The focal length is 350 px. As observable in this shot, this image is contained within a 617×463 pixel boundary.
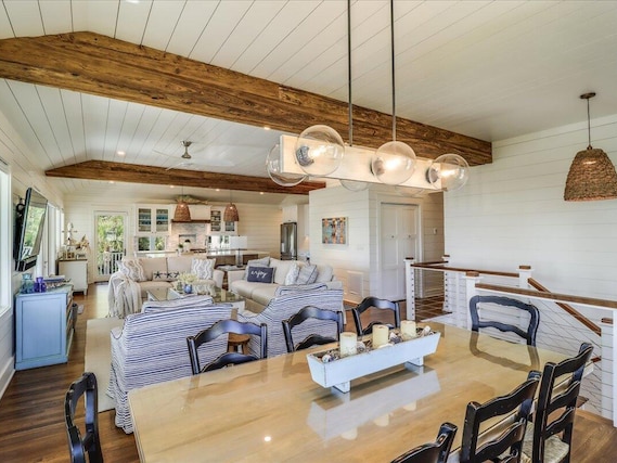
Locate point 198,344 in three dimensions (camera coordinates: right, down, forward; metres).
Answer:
(-0.61, 0.62, 1.90)

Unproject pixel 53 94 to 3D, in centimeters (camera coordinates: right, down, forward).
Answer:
(-237, -127, 315)

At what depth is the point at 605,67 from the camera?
9.73 feet

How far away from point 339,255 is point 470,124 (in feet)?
12.9

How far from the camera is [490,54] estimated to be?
270cm

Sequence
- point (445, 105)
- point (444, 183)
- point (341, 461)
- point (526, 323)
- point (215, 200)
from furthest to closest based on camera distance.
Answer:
point (215, 200) > point (526, 323) > point (445, 105) > point (444, 183) > point (341, 461)

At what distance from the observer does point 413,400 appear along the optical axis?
1531 millimetres

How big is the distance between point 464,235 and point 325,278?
8.22ft

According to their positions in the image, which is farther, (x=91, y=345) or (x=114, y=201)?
(x=114, y=201)

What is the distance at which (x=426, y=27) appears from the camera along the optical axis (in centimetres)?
231

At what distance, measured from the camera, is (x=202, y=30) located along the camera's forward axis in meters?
2.29

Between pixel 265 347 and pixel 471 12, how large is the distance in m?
2.43

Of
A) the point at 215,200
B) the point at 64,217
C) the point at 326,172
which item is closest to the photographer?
the point at 326,172

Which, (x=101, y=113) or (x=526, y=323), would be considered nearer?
(x=101, y=113)

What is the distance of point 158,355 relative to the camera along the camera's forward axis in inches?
104

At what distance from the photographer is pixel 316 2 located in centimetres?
203

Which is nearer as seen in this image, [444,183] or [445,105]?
[444,183]

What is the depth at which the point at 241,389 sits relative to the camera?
63.3 inches

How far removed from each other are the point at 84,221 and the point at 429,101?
9.83m

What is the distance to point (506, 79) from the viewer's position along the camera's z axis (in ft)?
10.3

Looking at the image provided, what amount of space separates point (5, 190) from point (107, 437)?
274cm

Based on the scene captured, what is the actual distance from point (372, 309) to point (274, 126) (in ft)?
14.9

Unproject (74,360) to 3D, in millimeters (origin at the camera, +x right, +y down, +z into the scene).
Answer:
(-2723, 1500, 3942)
